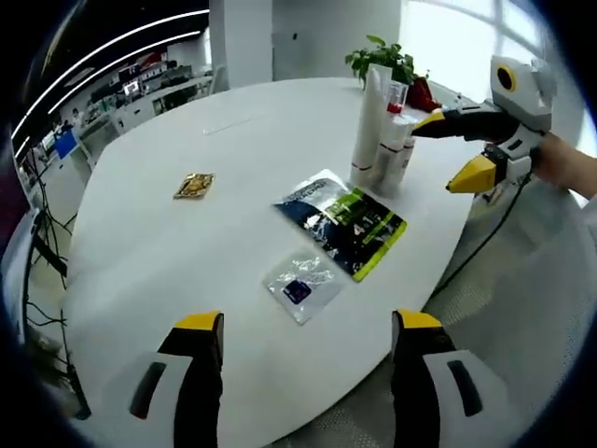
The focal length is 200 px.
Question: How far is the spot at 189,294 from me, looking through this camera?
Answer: Roughly 18.3 centimetres.

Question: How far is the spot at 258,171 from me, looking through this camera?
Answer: Roughly 32.5 centimetres.

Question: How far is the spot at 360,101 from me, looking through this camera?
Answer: Roughly 69.5 centimetres.

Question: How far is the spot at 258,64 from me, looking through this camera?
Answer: Roughly 212.6 centimetres.

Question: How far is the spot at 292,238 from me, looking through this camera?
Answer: Roughly 23.7 centimetres.

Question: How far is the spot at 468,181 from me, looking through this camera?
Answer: Roughly 11.4 centimetres.

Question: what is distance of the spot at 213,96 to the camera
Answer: Roughly 77.9 centimetres.

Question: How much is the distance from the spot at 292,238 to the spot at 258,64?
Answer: Roughly 305.0 centimetres.

